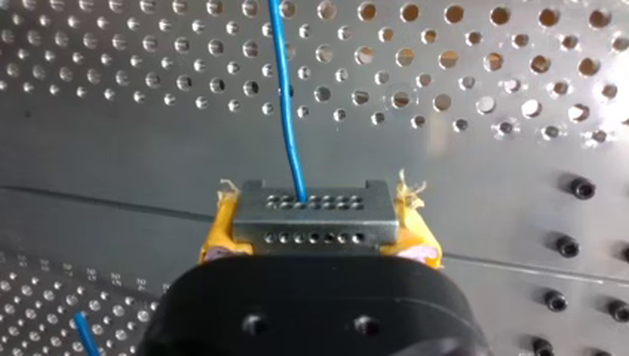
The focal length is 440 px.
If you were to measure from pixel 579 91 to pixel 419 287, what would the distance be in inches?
6.60

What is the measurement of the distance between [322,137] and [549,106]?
0.359 feet

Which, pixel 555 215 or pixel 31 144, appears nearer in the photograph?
pixel 555 215

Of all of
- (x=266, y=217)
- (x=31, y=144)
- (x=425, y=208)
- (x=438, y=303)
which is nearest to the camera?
(x=438, y=303)

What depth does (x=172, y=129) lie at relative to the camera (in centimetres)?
26.1

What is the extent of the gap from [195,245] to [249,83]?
10.8 cm

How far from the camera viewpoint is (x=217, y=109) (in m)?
0.25

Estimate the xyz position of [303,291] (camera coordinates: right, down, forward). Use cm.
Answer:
(-0.2, 1.9, 8.0)

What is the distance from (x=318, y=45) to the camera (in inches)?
8.88

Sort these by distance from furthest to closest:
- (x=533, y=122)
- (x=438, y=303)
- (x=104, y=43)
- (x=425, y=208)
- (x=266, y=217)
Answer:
1. (x=104, y=43)
2. (x=425, y=208)
3. (x=533, y=122)
4. (x=266, y=217)
5. (x=438, y=303)

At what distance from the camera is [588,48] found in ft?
0.64

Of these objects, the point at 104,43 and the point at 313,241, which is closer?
the point at 313,241

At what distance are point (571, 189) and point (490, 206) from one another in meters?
0.04

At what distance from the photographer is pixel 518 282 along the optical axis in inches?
9.15

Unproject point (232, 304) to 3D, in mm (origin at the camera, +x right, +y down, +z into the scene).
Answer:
(-14, 21, 77)

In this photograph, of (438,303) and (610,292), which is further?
(610,292)

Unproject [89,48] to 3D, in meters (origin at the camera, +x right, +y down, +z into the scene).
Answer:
(-0.130, -0.079, 0.260)

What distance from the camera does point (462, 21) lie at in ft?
0.67

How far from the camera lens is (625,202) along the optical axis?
0.21 meters

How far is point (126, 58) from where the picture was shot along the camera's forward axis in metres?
0.26

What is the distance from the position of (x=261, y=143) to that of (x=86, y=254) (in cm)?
15.6

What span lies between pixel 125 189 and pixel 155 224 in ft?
0.10

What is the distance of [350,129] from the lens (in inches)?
9.19
